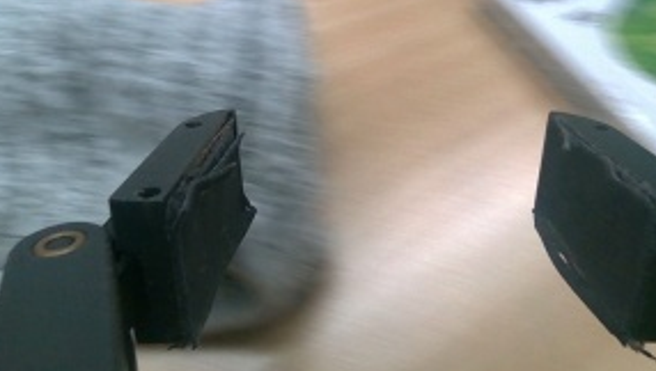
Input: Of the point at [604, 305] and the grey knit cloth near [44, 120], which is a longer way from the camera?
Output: grey knit cloth near [44, 120]
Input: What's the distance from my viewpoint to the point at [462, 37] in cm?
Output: 19.4
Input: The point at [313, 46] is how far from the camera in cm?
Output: 19.6
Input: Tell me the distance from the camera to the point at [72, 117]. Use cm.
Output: 16.5
